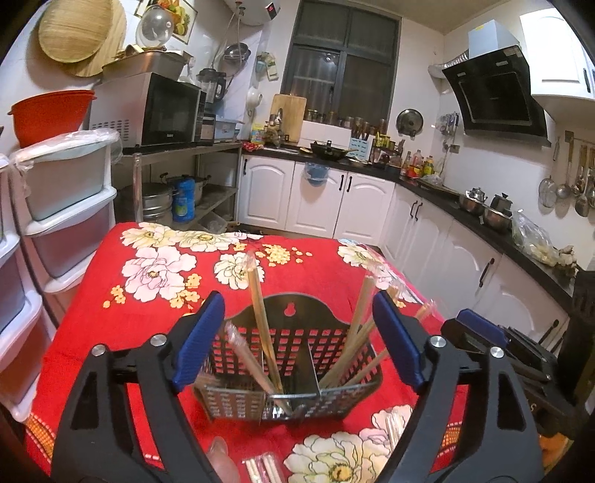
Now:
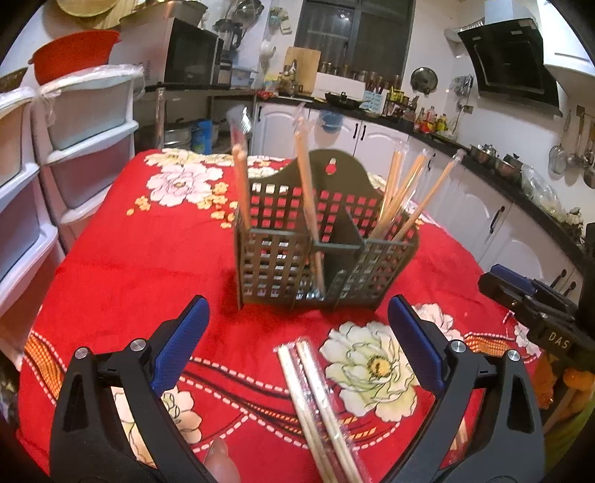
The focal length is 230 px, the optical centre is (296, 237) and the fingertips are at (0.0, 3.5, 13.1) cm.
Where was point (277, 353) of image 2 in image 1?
[245, 464]
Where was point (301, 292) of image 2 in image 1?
[267, 413]
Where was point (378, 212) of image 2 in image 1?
[343, 340]
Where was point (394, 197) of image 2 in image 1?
[360, 328]
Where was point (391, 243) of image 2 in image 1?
[348, 387]
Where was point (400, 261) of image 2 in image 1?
[362, 393]
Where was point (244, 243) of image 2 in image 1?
[203, 392]
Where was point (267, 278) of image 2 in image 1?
[231, 409]
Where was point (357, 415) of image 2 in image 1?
out of view
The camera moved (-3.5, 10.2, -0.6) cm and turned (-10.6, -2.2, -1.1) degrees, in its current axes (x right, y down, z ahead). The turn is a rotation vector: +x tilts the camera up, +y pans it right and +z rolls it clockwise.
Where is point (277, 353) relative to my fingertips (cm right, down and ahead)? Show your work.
In image 1: (245, 464)
Lens distortion: too large to triangulate
Estimated depth: about 20.0 cm
Right of the camera: about -1.8 cm
Down from the camera: about 11.2 cm
Offset = (right, down, depth) - fingertips = (-1.8, 11.2, 20.0) - (0.0, 3.5, 13.1) = (-1.8, 7.7, 6.9) cm
Between the fingers? no
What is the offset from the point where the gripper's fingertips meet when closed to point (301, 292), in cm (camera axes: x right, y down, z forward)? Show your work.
In image 1: (267, 413)
Lens distortion: too large to triangulate
Estimated depth: about 24.0 cm
Right of the camera: about 0.5 cm
Down from the camera: about 5.9 cm
Offset = (right, down, depth) - fingertips = (0.5, 5.9, 24.0) - (0.0, 3.5, 13.1) = (0.5, 2.4, 10.9) cm
Between the fingers? no
